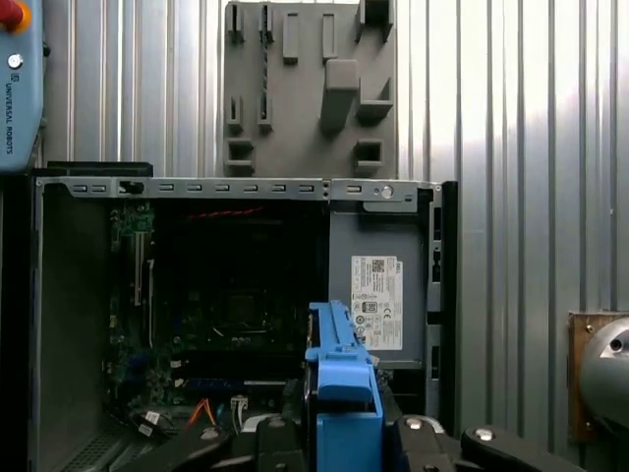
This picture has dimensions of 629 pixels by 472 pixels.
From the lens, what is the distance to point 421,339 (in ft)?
1.049

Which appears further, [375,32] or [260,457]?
[375,32]

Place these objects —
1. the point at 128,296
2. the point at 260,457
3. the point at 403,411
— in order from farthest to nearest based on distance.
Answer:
the point at 128,296 > the point at 403,411 > the point at 260,457

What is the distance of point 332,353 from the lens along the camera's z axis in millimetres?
143

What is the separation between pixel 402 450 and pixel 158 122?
1.564 feet

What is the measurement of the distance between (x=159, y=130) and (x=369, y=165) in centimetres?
26.0

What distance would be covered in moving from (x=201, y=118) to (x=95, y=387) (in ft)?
1.097

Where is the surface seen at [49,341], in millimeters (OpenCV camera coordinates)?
(-224, 86, 325)

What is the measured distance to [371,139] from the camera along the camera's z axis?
434 millimetres

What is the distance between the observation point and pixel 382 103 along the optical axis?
1.421ft

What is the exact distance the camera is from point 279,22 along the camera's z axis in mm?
467

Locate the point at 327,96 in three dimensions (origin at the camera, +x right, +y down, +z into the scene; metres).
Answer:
(0.012, -0.131, 0.355)

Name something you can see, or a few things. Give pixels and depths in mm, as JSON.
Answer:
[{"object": "motherboard", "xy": [227, 306], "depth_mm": 457}]

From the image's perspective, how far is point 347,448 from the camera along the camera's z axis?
120 millimetres

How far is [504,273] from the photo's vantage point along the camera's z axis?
1.572 feet

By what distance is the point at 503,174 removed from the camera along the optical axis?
0.480 meters

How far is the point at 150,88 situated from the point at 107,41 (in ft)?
0.261

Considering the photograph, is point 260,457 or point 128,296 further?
point 128,296
